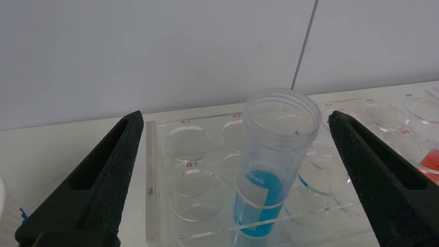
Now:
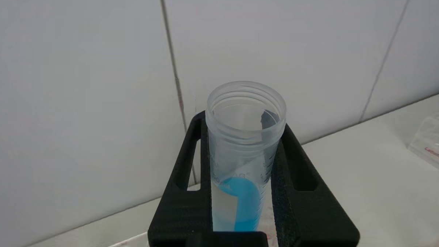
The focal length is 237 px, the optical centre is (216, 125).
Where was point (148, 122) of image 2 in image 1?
out of view
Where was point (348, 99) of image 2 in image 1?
out of view
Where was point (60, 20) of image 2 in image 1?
out of view
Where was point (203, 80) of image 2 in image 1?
out of view
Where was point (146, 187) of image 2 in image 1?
[230, 82]
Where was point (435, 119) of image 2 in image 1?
out of view
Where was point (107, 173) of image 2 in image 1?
[192, 38]
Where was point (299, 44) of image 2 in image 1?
out of view
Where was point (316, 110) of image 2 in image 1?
out of view
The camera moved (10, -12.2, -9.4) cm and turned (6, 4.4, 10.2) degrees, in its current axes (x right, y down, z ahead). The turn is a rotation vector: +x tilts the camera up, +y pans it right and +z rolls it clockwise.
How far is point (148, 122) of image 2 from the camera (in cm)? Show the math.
Match in image 1: out of view, so can't triangulate
Depth ≈ 31.4 cm
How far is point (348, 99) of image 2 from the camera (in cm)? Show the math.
Match in image 1: out of view, so can't triangulate
Depth ≈ 46.8 cm
